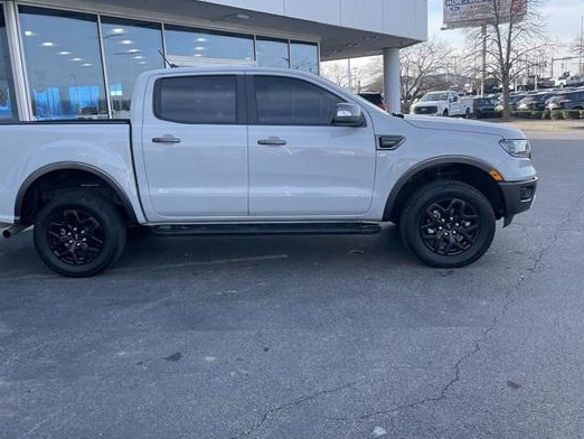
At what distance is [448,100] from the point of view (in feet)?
106

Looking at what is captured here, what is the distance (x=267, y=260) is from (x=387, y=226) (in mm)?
2167

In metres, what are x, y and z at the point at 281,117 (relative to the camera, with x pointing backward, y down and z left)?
(-5.20, -1.02, 0.11)

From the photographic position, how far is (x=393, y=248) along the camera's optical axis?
20.2ft

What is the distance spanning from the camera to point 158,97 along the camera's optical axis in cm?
521

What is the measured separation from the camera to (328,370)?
11.3 ft

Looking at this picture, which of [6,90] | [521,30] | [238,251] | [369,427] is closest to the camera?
[369,427]

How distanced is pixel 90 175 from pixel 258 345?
8.98 ft

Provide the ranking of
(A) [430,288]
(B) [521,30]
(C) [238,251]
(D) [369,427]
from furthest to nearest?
(B) [521,30] > (C) [238,251] > (A) [430,288] > (D) [369,427]

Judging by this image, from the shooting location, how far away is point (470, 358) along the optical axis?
139 inches

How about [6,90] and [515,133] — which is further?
[6,90]

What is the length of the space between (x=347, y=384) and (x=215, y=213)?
99.2 inches

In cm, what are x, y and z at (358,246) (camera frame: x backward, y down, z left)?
(-625, 32, -79)

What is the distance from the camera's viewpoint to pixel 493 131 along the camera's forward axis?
5226 mm

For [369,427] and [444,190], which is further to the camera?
[444,190]

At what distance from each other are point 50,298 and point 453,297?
368 centimetres

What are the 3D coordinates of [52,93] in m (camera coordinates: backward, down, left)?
(-9.26, -2.27, 4.33)

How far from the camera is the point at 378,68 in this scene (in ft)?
178

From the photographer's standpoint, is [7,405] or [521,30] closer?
[7,405]

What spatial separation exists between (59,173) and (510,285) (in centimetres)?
452

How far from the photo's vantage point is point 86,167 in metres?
5.06

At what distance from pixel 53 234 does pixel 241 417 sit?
3.31 meters

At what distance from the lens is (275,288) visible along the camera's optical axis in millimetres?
4954
